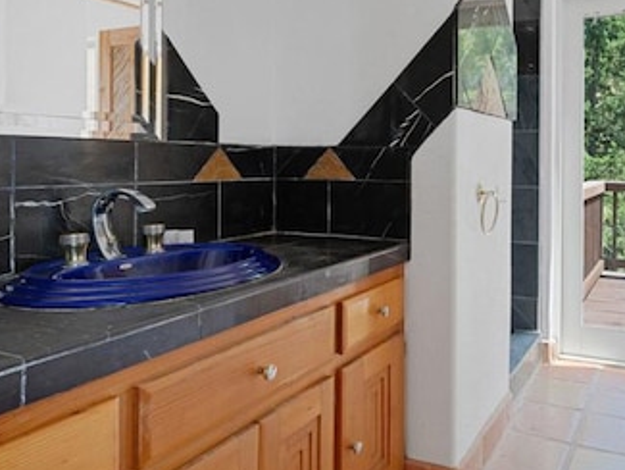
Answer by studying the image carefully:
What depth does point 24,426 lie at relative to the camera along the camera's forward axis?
36.9 inches

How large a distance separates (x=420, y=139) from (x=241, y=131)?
0.63 metres

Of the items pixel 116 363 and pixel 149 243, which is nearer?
pixel 116 363

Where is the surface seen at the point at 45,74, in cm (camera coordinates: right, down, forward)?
(-64, -40, 155)

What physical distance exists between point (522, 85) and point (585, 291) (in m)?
1.22

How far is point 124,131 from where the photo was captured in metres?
1.73

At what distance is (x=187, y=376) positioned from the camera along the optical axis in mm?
1176

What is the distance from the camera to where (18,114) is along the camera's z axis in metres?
1.50

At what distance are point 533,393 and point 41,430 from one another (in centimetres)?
236

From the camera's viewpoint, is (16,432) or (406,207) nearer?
(16,432)

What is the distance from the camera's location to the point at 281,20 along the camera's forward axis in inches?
83.9

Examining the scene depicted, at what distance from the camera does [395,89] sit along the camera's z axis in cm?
190

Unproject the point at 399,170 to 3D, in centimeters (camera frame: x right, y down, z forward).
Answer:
(30, -22, 192)

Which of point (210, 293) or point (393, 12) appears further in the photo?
point (393, 12)

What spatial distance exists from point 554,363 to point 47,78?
2.76 meters

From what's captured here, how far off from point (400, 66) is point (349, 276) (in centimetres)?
75

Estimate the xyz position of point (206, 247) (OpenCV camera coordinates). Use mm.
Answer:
(-294, 28, 1817)

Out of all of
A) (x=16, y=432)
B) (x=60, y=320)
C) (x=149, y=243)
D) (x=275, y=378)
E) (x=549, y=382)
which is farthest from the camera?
(x=549, y=382)

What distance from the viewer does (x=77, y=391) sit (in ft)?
3.29

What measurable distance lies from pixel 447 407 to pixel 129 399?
1.17 m

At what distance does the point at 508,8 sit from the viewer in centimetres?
234

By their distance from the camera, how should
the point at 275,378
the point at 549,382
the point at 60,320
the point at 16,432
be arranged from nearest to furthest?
the point at 16,432 → the point at 60,320 → the point at 275,378 → the point at 549,382

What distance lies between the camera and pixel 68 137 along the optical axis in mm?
1607
